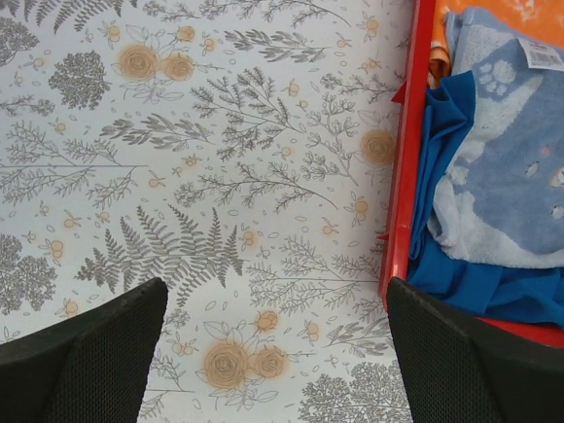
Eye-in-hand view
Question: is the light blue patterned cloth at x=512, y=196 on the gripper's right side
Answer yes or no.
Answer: yes

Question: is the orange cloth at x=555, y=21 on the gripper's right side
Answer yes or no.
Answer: yes

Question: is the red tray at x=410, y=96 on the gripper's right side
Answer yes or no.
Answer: yes

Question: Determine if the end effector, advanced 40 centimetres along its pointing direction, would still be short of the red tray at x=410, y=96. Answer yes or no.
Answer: no

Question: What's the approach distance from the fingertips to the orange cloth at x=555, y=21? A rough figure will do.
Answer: Approx. 33 centimetres.

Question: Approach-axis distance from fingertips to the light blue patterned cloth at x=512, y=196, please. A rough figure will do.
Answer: 17 centimetres along the approach axis.

